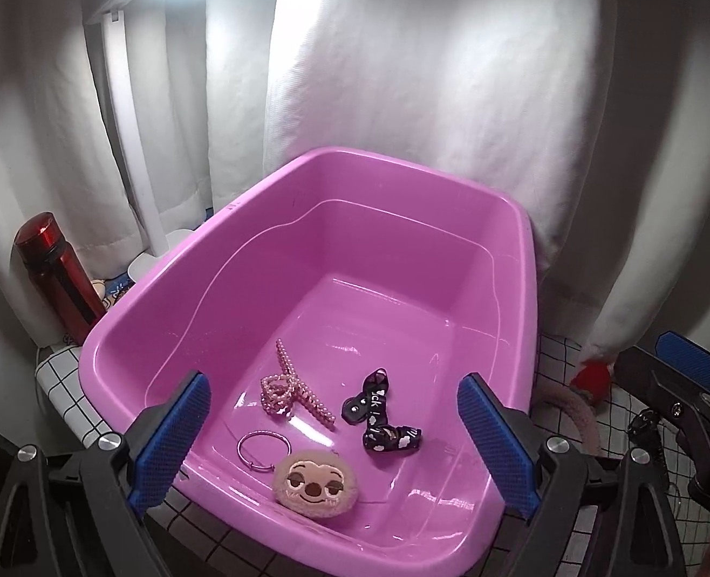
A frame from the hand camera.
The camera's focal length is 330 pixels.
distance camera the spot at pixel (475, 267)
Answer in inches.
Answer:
It's roughly 14.6 in from the lens.
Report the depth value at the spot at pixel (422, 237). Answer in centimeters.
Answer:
The depth is 38.6 cm.
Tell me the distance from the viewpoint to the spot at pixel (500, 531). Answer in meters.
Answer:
Maybe 0.248 m.
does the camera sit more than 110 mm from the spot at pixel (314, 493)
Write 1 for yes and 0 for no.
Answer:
1
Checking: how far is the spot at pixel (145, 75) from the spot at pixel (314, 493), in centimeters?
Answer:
About 50.6 cm apart.
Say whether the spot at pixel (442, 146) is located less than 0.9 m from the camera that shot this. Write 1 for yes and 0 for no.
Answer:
1
